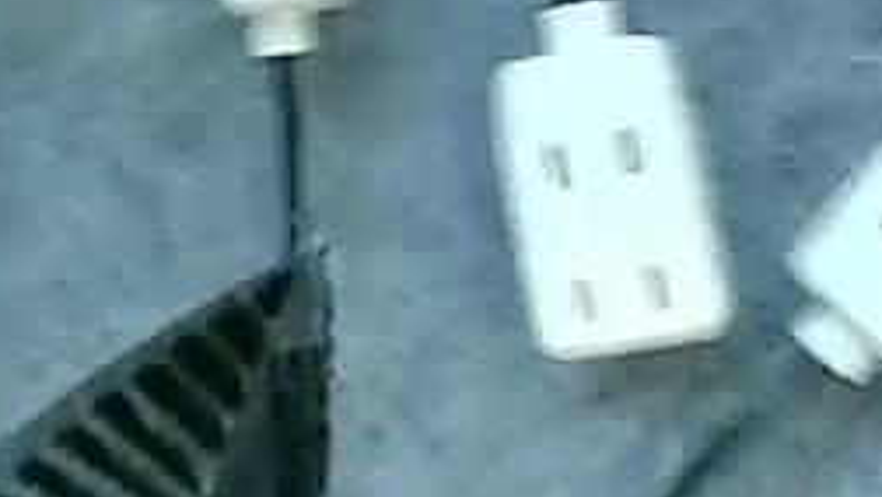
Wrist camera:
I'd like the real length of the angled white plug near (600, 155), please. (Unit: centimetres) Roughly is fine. 6cm
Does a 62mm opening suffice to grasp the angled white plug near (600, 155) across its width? yes
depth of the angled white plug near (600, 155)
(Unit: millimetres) 261mm
